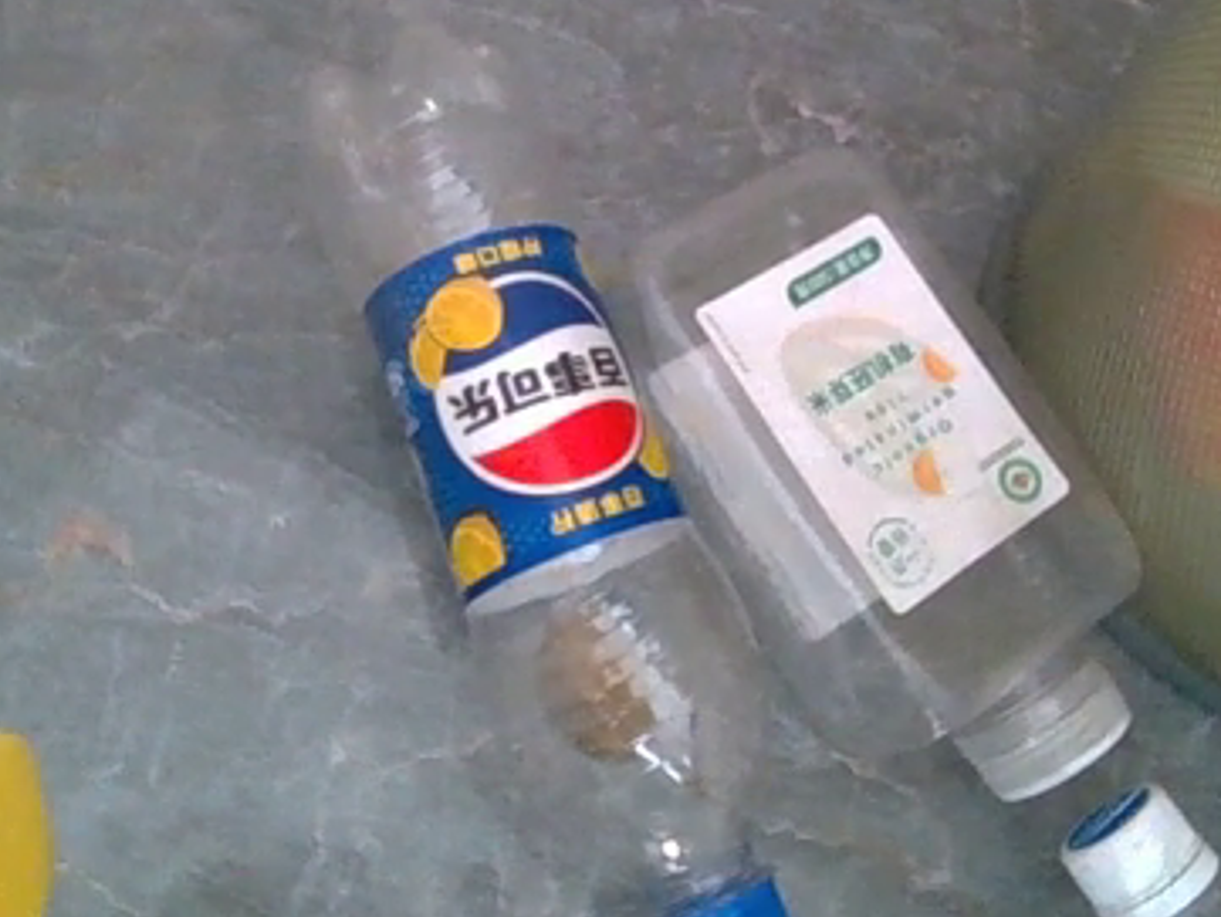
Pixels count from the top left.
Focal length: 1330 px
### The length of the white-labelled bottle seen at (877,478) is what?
Approx. 0.162 metres

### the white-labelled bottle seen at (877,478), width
Approx. 0.090 metres

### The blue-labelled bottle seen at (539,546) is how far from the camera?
Approx. 0.288 metres

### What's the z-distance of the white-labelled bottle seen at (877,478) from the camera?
Approx. 0.321 metres

